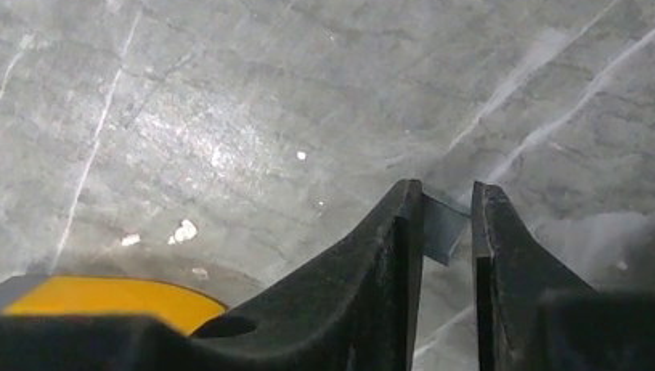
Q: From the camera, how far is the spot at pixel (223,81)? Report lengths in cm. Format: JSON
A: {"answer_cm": 15.7}
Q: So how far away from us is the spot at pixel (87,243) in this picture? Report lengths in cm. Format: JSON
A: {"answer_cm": 17.7}
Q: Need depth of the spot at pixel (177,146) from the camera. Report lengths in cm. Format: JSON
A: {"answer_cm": 16.5}
